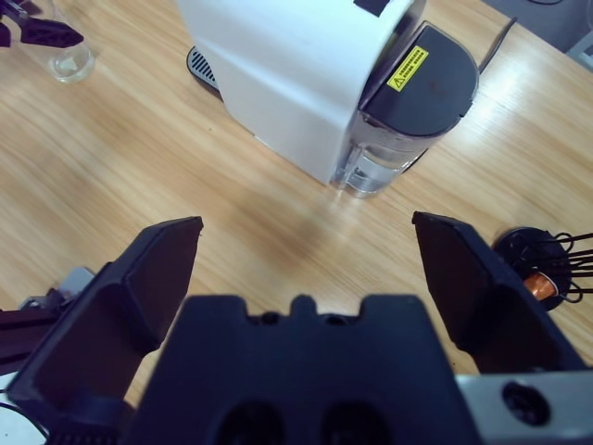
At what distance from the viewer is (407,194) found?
0.378 meters

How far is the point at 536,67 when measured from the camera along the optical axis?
16.54 inches

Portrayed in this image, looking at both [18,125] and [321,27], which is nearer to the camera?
[321,27]

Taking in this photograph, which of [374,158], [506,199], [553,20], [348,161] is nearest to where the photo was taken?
[374,158]

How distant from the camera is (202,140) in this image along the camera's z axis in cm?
38.4

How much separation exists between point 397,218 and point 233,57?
0.266 metres

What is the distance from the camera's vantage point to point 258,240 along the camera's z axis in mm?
361

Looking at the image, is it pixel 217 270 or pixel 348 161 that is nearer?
pixel 348 161

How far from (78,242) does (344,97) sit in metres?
0.372

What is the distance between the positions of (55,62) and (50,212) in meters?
0.208

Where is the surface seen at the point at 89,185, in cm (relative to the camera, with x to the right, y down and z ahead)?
(-28.9, -6.6, 36.8)

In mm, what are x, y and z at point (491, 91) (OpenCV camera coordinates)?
(283, -216, 410)

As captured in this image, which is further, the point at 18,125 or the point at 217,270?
the point at 18,125

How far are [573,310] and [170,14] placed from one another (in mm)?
719

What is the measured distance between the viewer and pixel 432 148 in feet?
1.284

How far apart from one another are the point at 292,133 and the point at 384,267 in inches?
7.92

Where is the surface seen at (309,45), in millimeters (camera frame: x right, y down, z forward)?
(4, -134, 195)

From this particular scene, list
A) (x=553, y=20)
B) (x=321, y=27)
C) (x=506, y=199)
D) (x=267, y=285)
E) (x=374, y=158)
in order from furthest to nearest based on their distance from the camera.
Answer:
(x=553, y=20) > (x=506, y=199) > (x=267, y=285) > (x=374, y=158) > (x=321, y=27)

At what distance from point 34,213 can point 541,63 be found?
0.778m

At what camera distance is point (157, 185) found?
0.370 metres

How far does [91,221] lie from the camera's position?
14.16 inches

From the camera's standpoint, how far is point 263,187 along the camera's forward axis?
374 mm

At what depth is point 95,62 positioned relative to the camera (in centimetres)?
40.2
